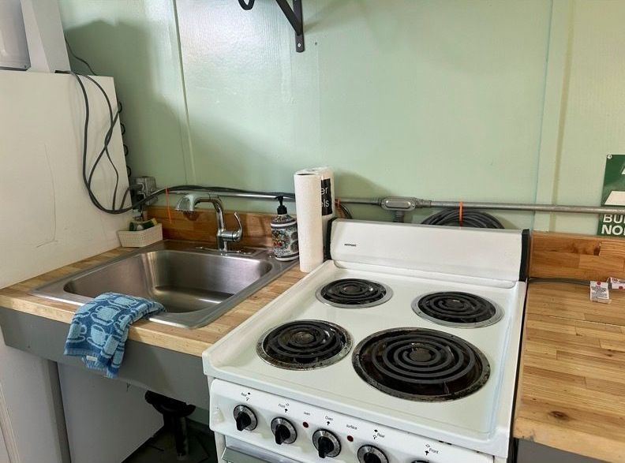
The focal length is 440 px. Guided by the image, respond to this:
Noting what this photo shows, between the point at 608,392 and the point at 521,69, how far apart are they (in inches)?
31.8

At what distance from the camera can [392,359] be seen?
0.87m

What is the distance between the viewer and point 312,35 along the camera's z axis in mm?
1354

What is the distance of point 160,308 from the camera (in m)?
1.13

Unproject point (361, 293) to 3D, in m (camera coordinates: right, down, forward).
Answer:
(0.13, 0.17, 1.19)

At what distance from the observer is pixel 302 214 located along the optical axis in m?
1.30

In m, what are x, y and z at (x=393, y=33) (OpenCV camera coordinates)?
(0.23, -0.57, 1.25)

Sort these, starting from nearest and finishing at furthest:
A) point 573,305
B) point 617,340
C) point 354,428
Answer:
point 354,428
point 617,340
point 573,305

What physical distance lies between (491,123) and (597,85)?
0.25 metres

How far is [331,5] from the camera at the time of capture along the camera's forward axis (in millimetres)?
1305

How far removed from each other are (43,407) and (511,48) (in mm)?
1761

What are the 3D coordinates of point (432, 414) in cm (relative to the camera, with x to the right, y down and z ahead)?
(20, 30, 72)

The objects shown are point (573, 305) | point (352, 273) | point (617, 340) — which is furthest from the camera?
point (352, 273)

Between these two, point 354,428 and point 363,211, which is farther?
point 363,211

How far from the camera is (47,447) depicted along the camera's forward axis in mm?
1441

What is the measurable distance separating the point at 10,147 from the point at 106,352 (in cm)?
73

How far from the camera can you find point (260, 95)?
1480mm

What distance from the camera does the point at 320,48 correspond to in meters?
1.35

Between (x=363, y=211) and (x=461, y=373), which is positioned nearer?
(x=461, y=373)

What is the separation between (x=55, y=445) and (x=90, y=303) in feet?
2.31

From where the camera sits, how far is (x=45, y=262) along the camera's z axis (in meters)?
1.43

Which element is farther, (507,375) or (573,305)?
(573,305)

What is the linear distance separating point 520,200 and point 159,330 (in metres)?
1.01
